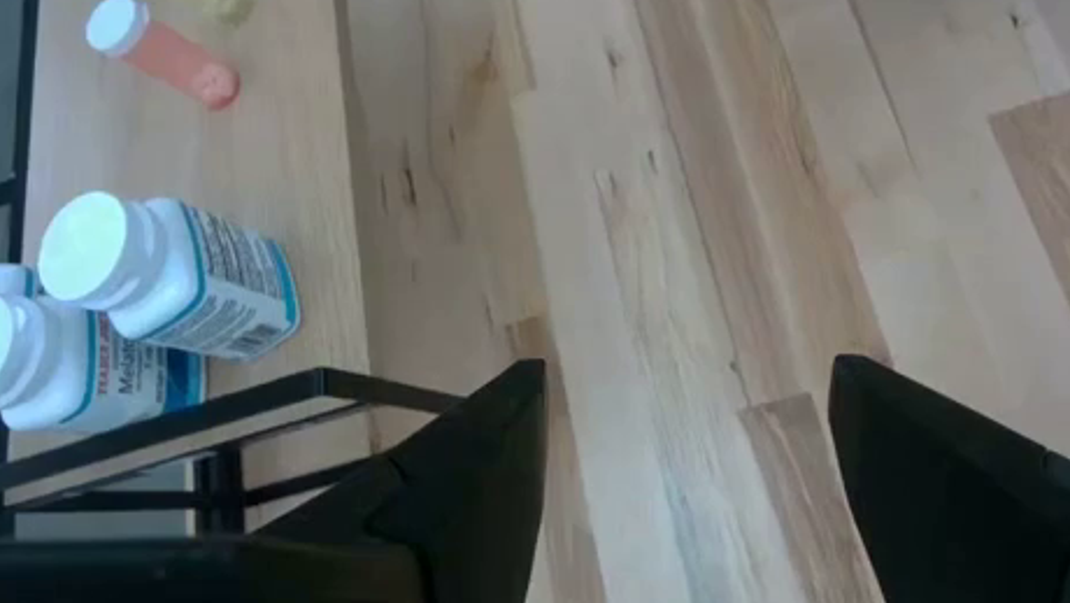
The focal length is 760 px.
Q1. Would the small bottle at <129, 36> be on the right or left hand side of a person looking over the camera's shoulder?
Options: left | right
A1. left

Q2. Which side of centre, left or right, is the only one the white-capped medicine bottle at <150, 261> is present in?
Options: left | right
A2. left

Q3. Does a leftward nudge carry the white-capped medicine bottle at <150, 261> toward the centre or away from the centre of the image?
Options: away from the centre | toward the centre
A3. away from the centre

